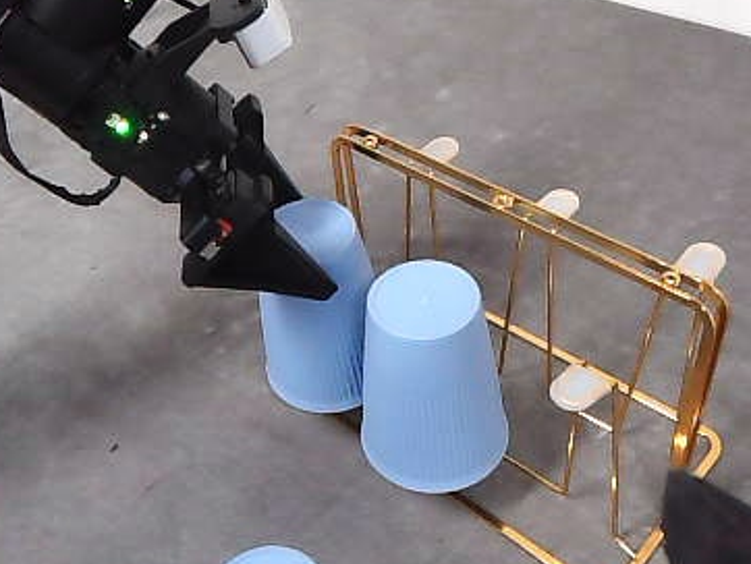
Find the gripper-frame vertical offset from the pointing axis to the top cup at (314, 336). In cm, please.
down 14.3
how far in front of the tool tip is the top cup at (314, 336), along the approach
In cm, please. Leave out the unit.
36.5
